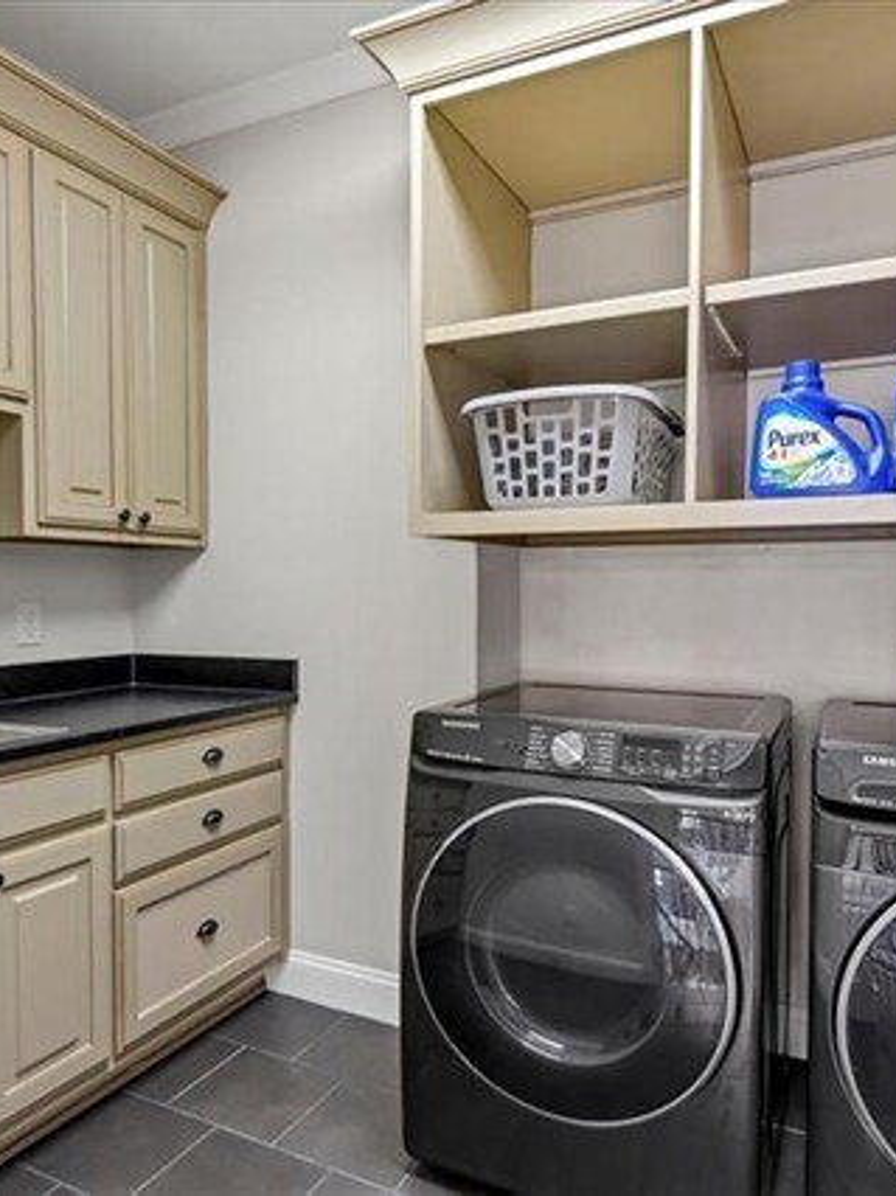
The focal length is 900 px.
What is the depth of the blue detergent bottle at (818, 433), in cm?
160.4
